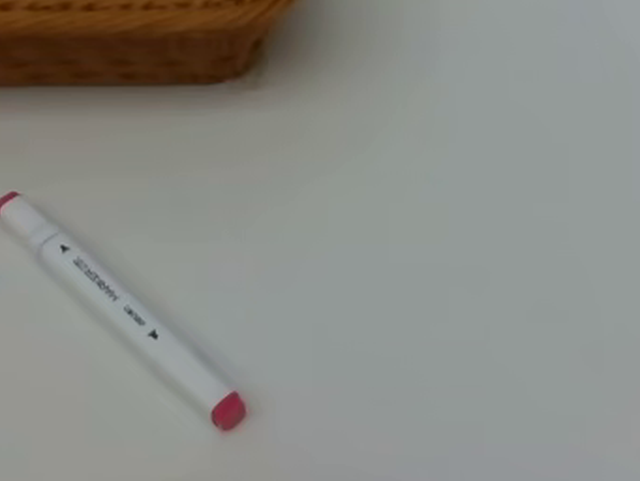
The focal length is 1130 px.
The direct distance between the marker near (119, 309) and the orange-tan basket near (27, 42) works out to 5.4 inches.
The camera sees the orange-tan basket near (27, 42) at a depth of 19.5 inches.
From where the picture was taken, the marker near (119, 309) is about 17.2 inches away.
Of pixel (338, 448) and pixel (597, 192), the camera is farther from pixel (597, 192).
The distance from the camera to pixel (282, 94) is 20.9 inches.
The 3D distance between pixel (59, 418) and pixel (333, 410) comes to 4.1 inches.
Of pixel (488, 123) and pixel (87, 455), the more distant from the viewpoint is pixel (488, 123).
